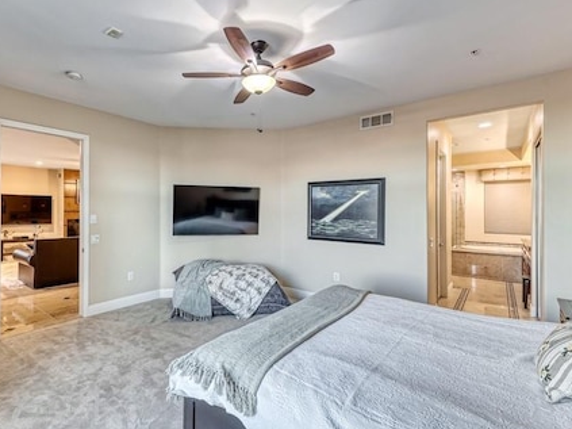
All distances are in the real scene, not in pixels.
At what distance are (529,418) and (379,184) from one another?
3.38 metres

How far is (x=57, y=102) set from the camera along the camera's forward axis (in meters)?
3.58

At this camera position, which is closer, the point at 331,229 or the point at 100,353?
the point at 100,353

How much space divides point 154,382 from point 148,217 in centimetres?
273

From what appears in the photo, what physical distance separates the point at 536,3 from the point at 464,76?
113 cm

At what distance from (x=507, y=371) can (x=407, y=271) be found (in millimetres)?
2661

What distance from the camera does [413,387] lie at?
57.7 inches

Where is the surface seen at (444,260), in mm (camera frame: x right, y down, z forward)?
(2372, 697, 5328)

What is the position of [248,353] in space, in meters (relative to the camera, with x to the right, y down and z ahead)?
(-0.20, 0.70, 1.64)

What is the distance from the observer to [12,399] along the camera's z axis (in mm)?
2182

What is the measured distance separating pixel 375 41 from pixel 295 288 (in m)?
3.72

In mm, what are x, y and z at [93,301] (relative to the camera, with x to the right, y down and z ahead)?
(-2507, 1119, 3977)

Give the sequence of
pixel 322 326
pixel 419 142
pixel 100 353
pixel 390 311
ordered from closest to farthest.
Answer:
pixel 322 326
pixel 390 311
pixel 100 353
pixel 419 142

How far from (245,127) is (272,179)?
0.93 metres

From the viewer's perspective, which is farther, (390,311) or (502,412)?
(390,311)

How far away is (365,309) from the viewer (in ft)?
8.15

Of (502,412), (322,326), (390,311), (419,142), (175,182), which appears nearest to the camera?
(502,412)

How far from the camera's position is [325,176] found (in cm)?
493

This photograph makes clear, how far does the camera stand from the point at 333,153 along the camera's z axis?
4.87 metres

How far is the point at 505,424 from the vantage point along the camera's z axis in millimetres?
1260

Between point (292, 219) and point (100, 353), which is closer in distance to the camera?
point (100, 353)

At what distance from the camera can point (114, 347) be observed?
3.09 metres

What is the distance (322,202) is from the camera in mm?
4946
